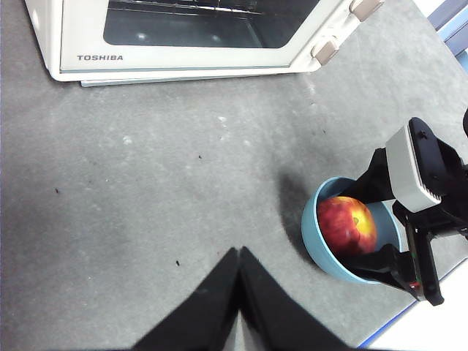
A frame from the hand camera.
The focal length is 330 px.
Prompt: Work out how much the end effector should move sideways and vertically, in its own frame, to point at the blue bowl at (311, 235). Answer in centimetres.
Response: 7.4 right, then 11.0 down

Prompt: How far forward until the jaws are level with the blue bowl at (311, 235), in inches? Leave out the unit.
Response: 7.9

